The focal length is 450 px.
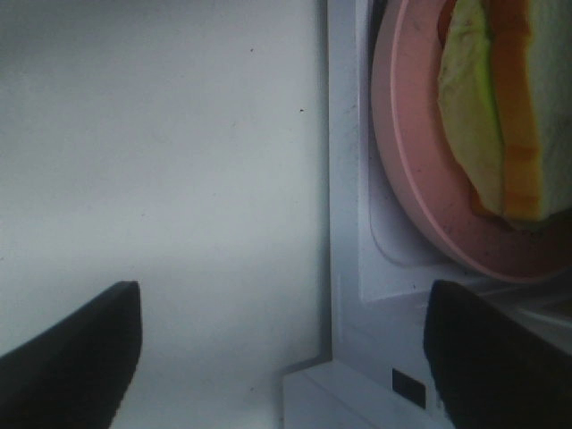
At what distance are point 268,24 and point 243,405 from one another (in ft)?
0.754

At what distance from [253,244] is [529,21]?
19.3cm

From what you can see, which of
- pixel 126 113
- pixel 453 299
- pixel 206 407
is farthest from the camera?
pixel 206 407

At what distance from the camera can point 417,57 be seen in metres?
0.258

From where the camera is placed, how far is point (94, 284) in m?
0.230

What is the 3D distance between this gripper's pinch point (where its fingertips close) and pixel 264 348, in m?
0.167

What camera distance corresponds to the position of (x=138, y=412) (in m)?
0.241

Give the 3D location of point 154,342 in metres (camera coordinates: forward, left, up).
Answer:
(0.245, 0.072, -0.079)

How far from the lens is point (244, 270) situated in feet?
0.881

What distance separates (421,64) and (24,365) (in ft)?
0.802

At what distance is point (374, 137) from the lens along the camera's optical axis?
250 millimetres

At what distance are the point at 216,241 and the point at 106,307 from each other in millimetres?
162

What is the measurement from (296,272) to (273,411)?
8.6cm

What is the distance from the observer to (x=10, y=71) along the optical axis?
211 mm

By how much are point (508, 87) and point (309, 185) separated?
12.6 centimetres

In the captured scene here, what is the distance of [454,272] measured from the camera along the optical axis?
11.32 inches

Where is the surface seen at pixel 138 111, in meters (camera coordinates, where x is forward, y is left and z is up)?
(0.238, 0.078, 0.046)

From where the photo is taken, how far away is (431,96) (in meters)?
0.263

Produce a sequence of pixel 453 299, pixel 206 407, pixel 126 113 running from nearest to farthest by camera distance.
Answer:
pixel 453 299 < pixel 126 113 < pixel 206 407

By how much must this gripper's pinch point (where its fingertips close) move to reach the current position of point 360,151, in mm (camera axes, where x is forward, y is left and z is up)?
(125, -41, 57)

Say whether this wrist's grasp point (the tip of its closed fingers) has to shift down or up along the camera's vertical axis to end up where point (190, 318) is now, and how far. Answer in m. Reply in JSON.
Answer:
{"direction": "down", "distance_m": 0.037}

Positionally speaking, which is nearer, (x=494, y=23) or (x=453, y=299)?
(x=453, y=299)

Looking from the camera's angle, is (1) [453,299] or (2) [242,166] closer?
(1) [453,299]

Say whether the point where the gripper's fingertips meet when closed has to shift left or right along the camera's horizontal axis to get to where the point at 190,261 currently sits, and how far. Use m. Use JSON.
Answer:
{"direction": "left", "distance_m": 0.054}

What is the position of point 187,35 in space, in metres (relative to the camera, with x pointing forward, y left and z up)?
(0.249, 0.055, 0.090)

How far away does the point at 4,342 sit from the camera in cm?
21.2
